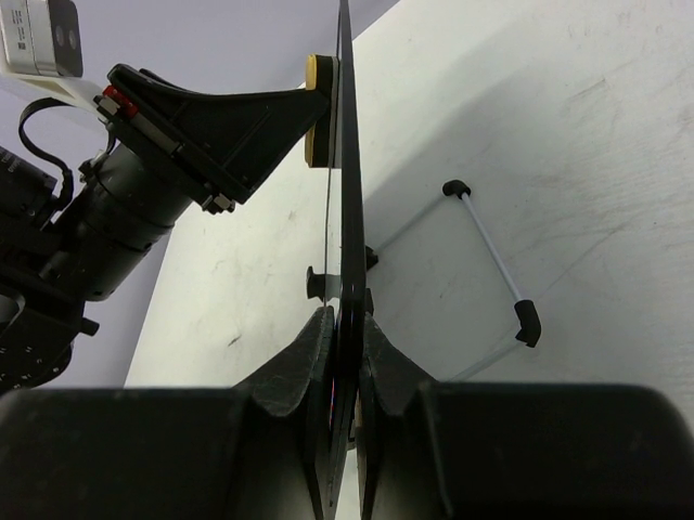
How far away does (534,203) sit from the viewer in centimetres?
28.6

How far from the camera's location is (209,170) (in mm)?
251

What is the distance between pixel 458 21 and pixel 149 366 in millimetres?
698

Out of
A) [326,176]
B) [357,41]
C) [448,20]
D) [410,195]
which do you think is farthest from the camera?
[357,41]

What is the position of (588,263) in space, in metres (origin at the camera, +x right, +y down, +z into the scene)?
(0.140, 0.003, 0.244)

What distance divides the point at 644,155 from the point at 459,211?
125mm

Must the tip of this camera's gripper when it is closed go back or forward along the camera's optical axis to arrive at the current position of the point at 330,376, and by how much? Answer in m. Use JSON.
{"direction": "back", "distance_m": 0.039}

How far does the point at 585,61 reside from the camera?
29.7 cm

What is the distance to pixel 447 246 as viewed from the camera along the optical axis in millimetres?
329

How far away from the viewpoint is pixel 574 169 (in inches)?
10.73

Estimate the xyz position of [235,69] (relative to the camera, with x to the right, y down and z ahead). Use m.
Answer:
(-0.189, -0.328, 0.738)

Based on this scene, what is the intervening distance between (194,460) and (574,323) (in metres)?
0.25

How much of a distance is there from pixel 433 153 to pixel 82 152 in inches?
32.23

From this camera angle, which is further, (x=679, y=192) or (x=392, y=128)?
(x=392, y=128)

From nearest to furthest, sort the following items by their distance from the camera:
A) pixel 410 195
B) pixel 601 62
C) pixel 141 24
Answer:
pixel 601 62
pixel 410 195
pixel 141 24

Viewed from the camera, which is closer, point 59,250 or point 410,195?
point 59,250

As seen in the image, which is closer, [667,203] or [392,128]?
[667,203]

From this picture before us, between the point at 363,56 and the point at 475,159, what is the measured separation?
0.955ft

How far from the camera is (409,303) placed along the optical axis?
0.34m

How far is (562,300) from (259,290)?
0.37 meters

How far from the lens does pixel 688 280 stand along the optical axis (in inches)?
8.07

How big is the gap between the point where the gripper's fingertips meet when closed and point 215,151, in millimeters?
154

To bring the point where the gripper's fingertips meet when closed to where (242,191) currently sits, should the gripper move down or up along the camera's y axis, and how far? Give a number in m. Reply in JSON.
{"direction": "up", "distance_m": 0.059}

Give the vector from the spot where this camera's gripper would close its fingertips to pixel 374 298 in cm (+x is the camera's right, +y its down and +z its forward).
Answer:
(2.9, 1.6, 22.0)

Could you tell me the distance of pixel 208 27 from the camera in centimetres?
66.4

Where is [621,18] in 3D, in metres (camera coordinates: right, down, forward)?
(0.188, -0.163, 0.287)

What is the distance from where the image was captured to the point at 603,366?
0.716ft
